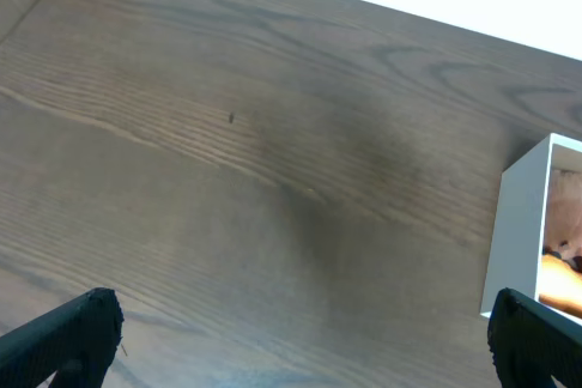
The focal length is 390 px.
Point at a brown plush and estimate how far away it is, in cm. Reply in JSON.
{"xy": [574, 204], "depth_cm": 38.9}
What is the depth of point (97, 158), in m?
0.486
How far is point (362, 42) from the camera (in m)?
0.582
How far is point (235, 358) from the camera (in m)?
0.397
